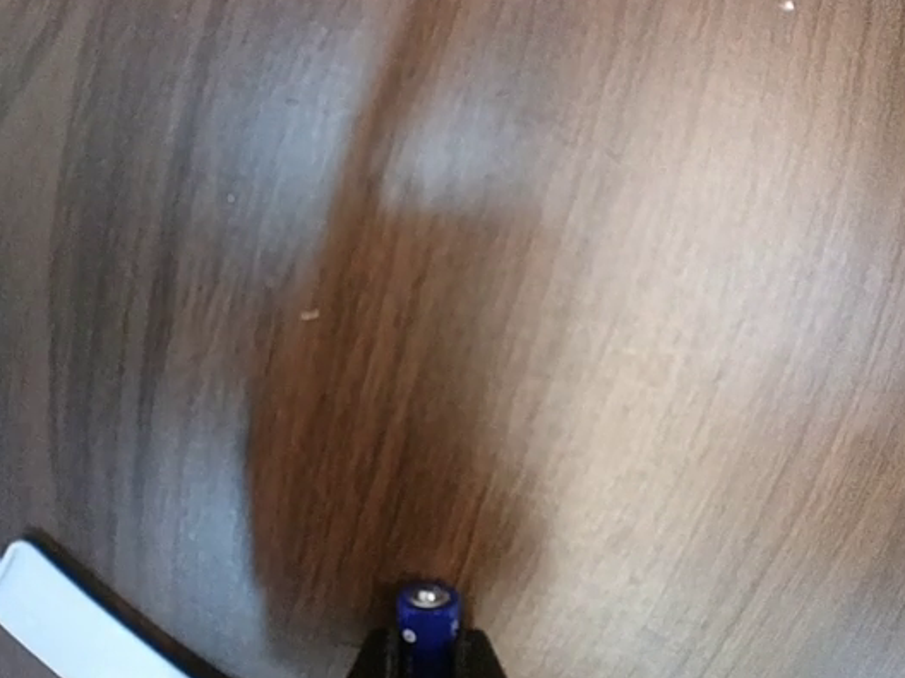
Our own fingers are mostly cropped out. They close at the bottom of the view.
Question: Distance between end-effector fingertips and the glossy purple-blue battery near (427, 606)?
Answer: around 0.014 m

